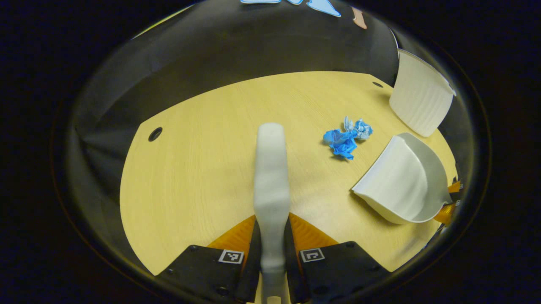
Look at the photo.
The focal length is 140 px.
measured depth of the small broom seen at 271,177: 13.7 cm.
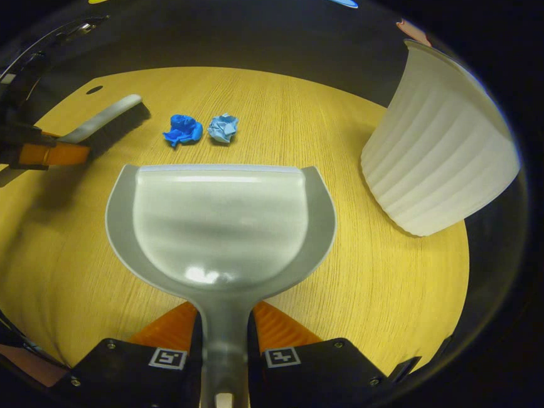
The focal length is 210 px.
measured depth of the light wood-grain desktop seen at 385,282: 20.5 cm.
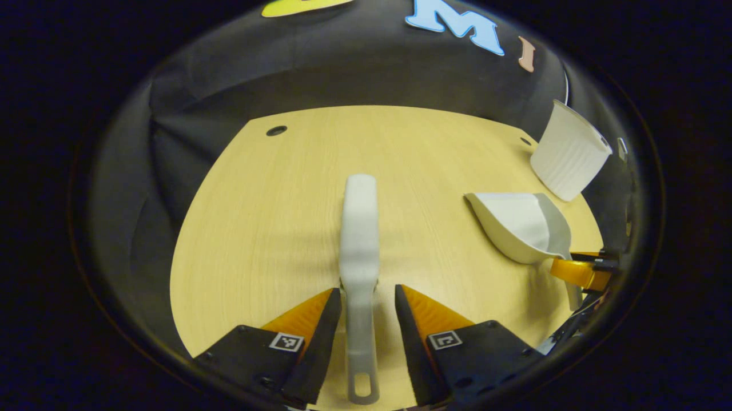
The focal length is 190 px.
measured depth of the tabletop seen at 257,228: 27.1 cm.
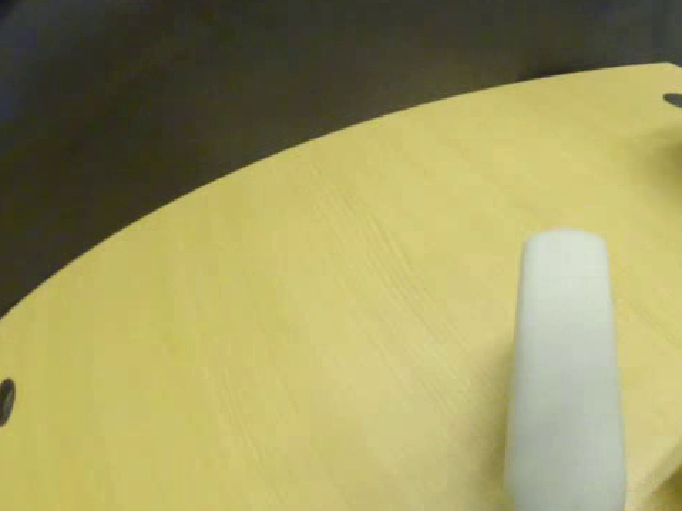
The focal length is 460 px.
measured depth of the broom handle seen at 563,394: 11.6 cm.
